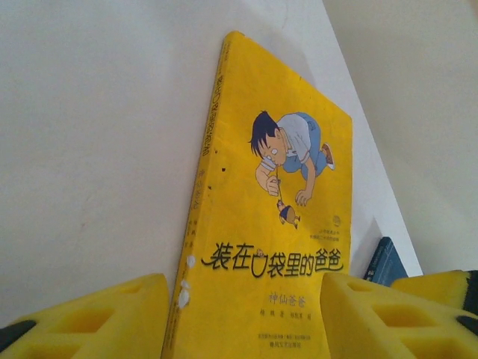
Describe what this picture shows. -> A book with a cartoon and Chinese writing on its cover rests on a pale surface, with yellow gripper fingers at the bottom of the view and part of a dark object at the right.
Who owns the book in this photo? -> Can't tell from the photo.
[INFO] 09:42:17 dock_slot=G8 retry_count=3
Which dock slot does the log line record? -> The log line records dock slot G8.
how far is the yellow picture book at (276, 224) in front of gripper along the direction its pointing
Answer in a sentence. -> Along the tool axis, the yellow picture book at (276, 224) sits beyond the tool tip by 9.2 cm.
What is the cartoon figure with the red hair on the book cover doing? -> The large cartoon figure's hair is dark, not red, and it is bending over and dangling a tiny figure from its hand.
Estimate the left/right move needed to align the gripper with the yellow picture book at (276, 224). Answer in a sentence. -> The side-to-side move that centers the gripper on the yellow picture book at (276, 224) is 2.2 cm to the right.
